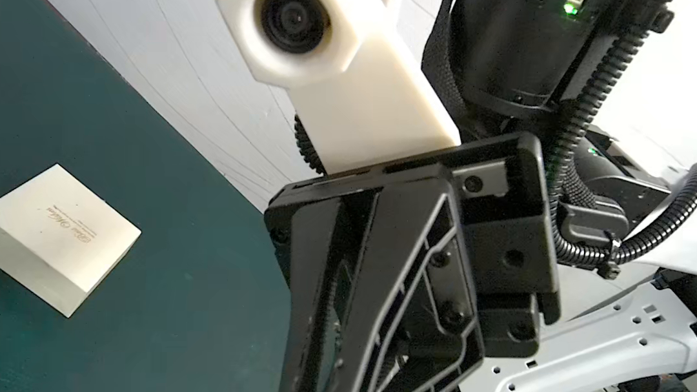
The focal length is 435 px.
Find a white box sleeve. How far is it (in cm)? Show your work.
Pixel: (54, 239)
Opposite edges: (15, 279), (88, 188)
Apparent span = sqrt((88 - 15)^2 + (279 - 188)^2) = 117 px
Real span ≈ 9.6 cm
Distance from the camera = focal length * real span / apparent span = 435 * 9.6 / 117 = 35.7 cm
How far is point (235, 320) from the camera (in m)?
0.47
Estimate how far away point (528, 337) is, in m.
0.14
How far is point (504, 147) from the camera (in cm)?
12.3
